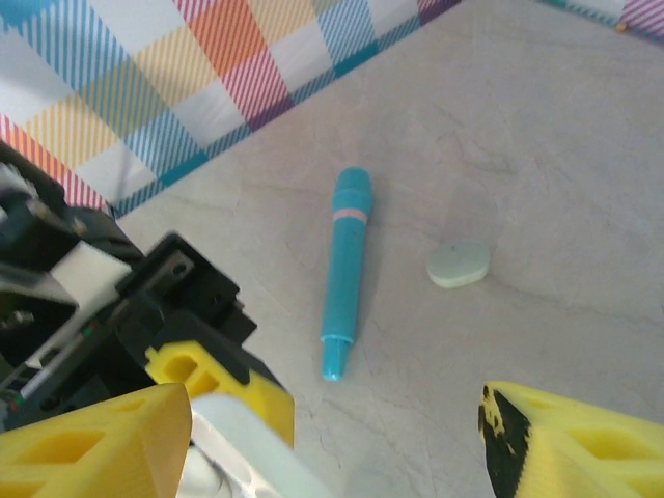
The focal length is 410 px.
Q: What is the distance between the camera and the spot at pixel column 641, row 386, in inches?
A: 12.1 in
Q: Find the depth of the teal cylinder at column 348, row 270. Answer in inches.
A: 16.2 in
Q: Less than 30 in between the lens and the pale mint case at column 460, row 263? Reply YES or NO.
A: YES
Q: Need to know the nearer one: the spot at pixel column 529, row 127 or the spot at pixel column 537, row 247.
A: the spot at pixel column 537, row 247
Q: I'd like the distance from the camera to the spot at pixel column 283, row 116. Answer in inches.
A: 24.9 in
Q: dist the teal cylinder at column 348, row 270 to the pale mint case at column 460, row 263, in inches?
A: 4.3 in
